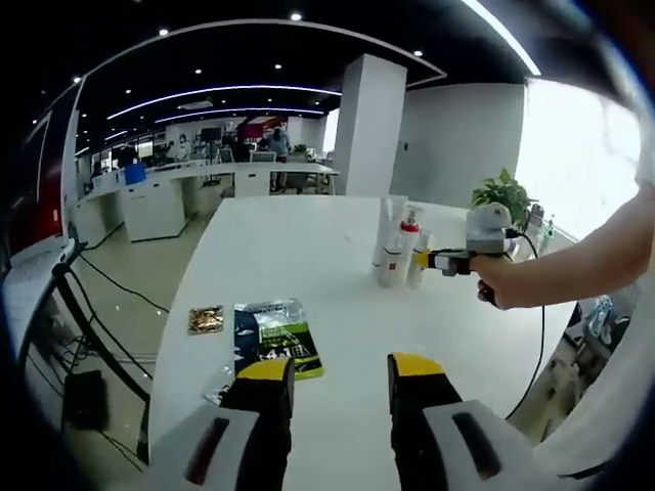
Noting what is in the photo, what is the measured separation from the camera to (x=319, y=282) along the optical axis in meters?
0.441

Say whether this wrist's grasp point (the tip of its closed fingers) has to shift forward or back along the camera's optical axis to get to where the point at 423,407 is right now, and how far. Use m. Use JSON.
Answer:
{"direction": "back", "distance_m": 0.065}

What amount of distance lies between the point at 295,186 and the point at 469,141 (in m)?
2.708

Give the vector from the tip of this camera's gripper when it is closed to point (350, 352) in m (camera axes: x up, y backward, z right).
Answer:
(-0.085, -0.171, 0.022)

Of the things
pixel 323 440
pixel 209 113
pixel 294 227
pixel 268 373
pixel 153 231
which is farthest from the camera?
pixel 209 113

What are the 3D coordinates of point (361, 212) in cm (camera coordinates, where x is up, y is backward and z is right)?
(20.5, -92.9, 10.7)

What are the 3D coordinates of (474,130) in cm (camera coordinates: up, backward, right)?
(169.7, -205.2, 180.3)

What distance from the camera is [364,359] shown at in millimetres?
284

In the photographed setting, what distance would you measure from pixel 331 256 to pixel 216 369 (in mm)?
383

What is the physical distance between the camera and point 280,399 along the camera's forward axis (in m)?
0.070

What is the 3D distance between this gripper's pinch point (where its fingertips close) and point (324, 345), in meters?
0.194

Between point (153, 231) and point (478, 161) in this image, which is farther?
point (478, 161)

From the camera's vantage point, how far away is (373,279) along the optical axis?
1.551 ft

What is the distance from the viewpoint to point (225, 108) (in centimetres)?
432.8

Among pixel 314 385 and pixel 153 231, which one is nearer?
pixel 314 385

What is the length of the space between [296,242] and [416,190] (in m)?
3.230

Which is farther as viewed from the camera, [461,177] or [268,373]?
[461,177]

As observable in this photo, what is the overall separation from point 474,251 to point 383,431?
283mm

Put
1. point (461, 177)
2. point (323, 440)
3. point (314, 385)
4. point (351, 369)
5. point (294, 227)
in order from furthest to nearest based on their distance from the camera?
point (461, 177), point (294, 227), point (351, 369), point (314, 385), point (323, 440)

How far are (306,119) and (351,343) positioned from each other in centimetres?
667.9

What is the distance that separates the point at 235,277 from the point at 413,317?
1.189ft

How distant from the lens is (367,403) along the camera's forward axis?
0.729 feet

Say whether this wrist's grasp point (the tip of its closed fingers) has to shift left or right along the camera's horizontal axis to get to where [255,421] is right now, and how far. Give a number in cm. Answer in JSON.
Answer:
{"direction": "left", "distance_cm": 2.5}

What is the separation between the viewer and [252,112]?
15.583ft

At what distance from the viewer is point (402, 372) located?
0.084 meters

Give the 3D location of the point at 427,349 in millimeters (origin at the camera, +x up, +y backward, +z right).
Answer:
(-145, -306, 144)

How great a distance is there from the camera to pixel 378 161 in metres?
2.723
